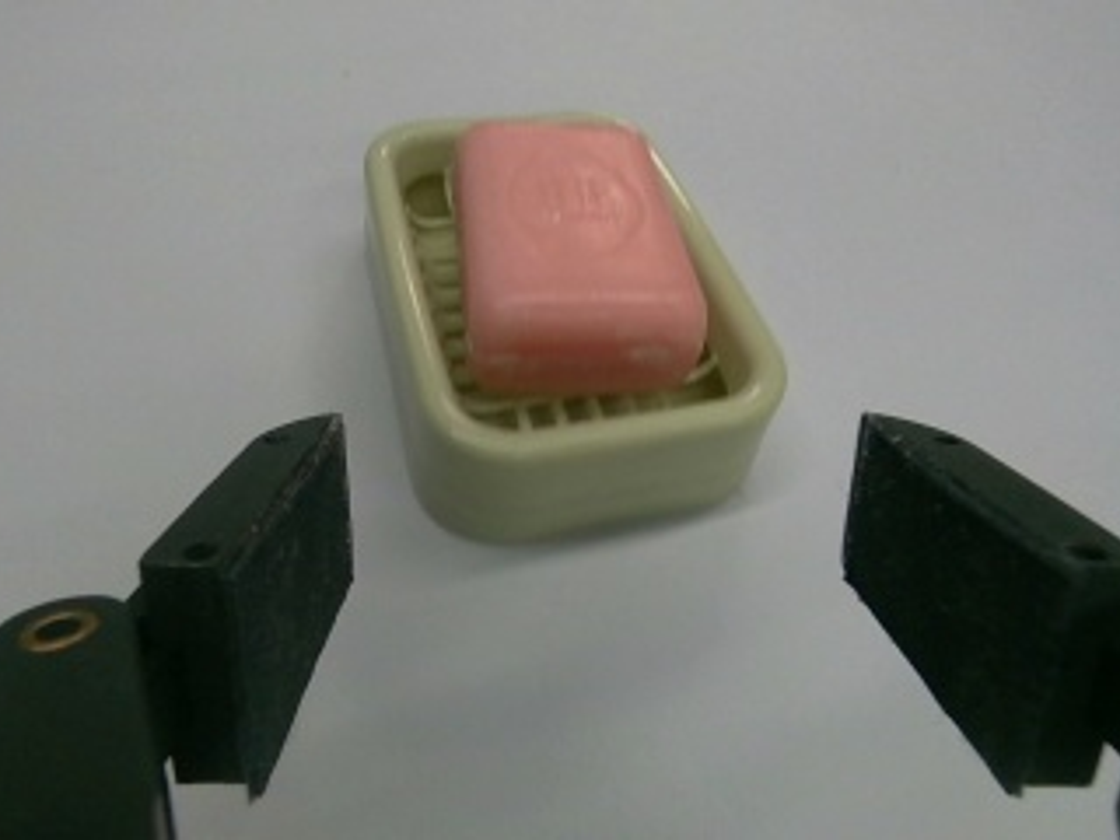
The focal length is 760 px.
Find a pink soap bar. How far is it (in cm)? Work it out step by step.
Pixel: (572, 246)
Opposite edges: (464, 266), (687, 246)
Size in pixels = sqrt((687 - 464)**2 + (266 - 246)**2) = 224 px
True size ~ 5.2 cm
Distance from the camera = focal length * true size / size in pixels = 760 * 5.2 / 224 = 17.6 cm
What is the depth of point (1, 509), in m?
0.17
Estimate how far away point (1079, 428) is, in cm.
21.4
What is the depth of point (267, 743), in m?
0.08
